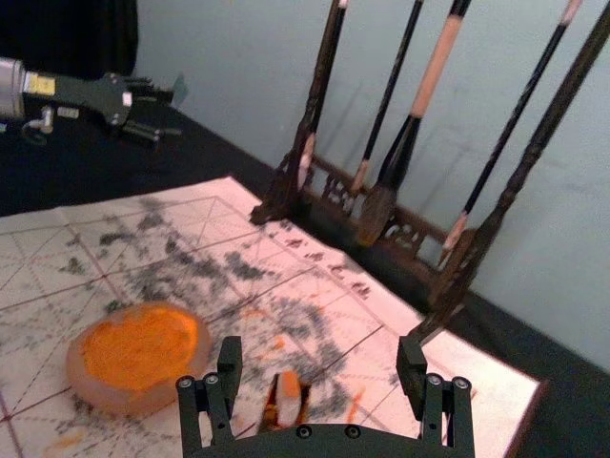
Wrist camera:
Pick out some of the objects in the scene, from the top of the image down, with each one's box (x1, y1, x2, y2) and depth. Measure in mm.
calligraphy brush: [356, 0, 470, 246], 376 mm
calligraphy brush: [297, 0, 349, 189], 456 mm
dark wooden brush stand: [251, 152, 479, 342], 392 mm
orange paint bowl: [67, 302, 212, 415], 263 mm
small orange black object: [258, 371, 311, 433], 213 mm

